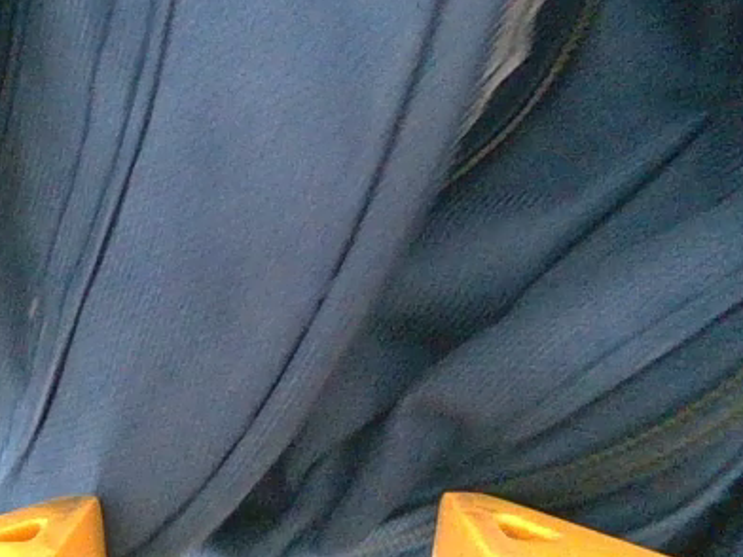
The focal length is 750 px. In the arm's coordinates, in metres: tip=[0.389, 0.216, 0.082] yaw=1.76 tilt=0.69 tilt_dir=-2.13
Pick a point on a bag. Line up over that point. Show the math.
Bag: pixel (260, 180)
Where the gripper would land: (292, 517)
Offset right in the picture ~ 0.005 m, after correcting for the viewing angle (in raw pixels, the point is left of the landing spot)
Offset up in the picture ~ 0.043 m
Picture right, in the arm's axes = (cos(yaw), sin(yaw)) = (cos(1.76), sin(1.76)) = (-0.188, 0.982)
Picture up, in the arm's axes = (-sin(yaw), cos(yaw)) = (-0.982, -0.188)
Move = offset right * picture right + offset up * picture up = 0.005 * (-0.188, 0.982) + 0.043 * (-0.982, -0.188) = (-0.043, -0.003) m
New position = tip + move = (0.389, 0.216) + (-0.043, -0.003) = (0.346, 0.213) m
Length of the move = sqrt((-0.043)**2 + (-0.003)**2) = 0.043 m
Lined up already (within 0.02 m)? 0.043 >= 0.02, so no
